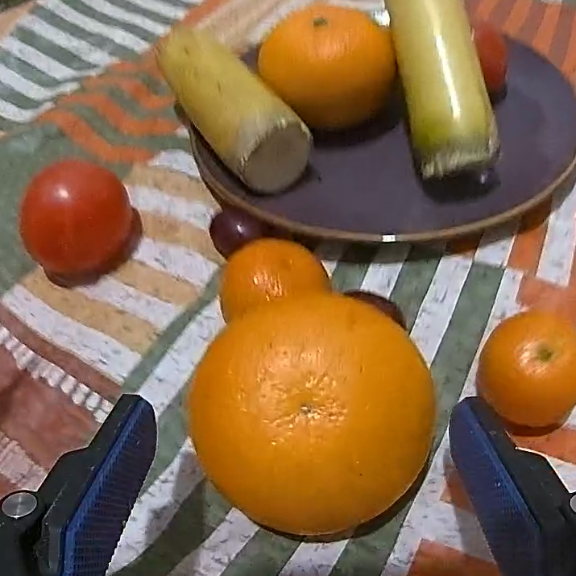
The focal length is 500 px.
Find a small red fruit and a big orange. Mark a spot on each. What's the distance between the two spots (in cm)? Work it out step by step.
Small red fruit: at (492, 59), depth ≈ 21.5 cm
Big orange: at (311, 413), depth ≈ 10.6 cm
Gap in the image plane ≈ 16.6 cm
Depth gap = 21.5 − 10.6 = 10.9 cm
Distance = √(gap in the image plane² + depth gap²) = √(16.6² + 10.9²) = 19.9 cm
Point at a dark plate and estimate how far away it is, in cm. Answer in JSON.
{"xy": [540, 135], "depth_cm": 20.5}
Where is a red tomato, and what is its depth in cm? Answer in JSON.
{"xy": [75, 217], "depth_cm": 17.9}
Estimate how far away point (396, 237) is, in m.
0.17
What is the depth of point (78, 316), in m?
0.18
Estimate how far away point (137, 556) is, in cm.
12.0
